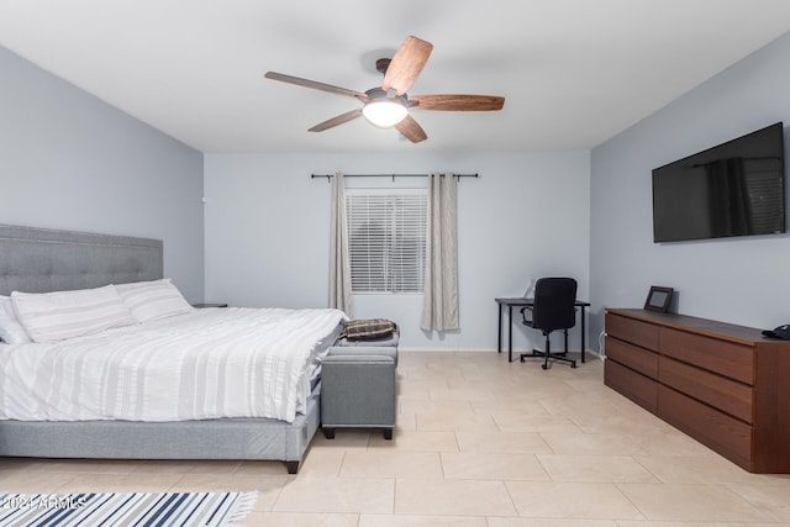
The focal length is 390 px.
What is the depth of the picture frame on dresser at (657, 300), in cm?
341.4
